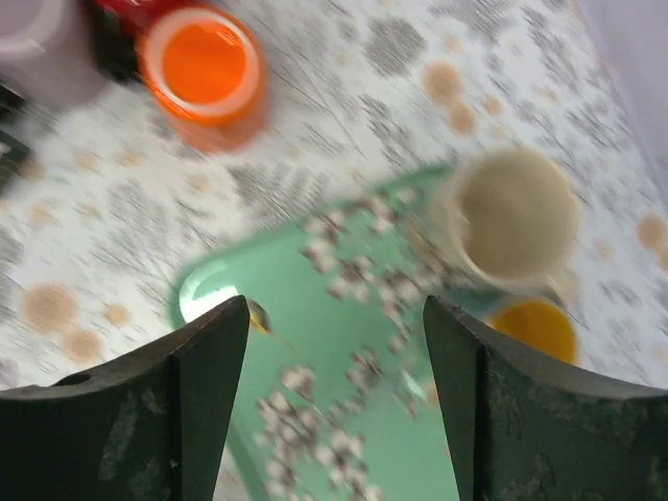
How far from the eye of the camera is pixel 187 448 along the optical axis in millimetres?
93

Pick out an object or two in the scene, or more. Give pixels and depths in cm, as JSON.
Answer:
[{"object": "orange-lined mug", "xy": [534, 327], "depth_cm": 33.1}, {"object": "cream mug", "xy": [517, 217], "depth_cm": 30.6}]

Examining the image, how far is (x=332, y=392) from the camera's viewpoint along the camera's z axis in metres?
0.382

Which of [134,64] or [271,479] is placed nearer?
[134,64]

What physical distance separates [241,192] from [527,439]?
13.15 inches

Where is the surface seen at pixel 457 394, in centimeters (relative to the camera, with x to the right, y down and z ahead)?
(3.3, 3.8, 11.1)

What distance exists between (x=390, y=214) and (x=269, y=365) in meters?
0.180

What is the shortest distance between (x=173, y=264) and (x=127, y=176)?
85 millimetres

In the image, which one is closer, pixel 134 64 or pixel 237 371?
pixel 237 371

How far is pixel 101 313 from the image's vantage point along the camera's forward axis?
0.349m

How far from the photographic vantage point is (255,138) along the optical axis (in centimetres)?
37.0

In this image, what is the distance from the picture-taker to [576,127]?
1.418 feet

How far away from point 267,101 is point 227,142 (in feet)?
0.216

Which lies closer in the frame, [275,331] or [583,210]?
[275,331]

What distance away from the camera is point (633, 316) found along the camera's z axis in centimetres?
44.9

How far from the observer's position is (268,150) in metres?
0.373

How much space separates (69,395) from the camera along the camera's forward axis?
6.1cm

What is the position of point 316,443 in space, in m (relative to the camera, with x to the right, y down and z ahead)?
(-0.020, 0.176, 0.380)
